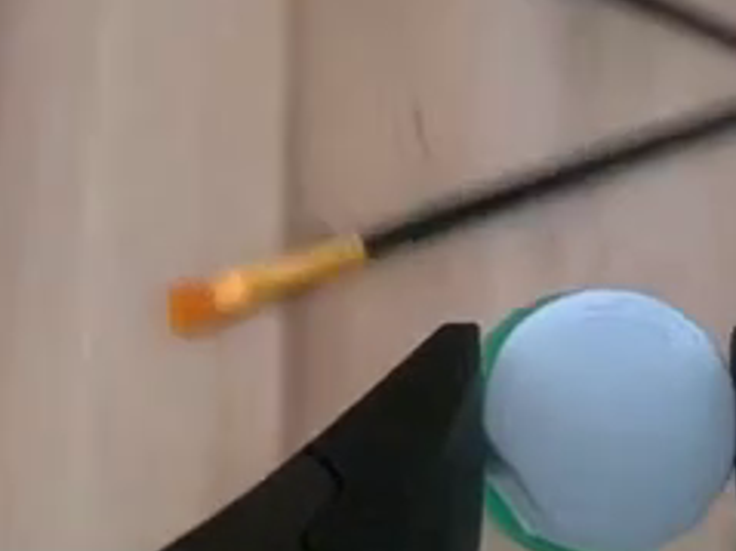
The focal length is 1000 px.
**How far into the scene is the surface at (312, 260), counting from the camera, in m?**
0.220 meters.

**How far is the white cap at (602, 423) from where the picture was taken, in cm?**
9.3 centimeters.

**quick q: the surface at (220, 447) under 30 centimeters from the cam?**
Yes.

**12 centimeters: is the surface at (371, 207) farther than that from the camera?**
Yes.

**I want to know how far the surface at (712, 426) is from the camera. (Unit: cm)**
9.3 centimeters.

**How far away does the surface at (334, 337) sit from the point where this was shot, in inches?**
8.6 inches.

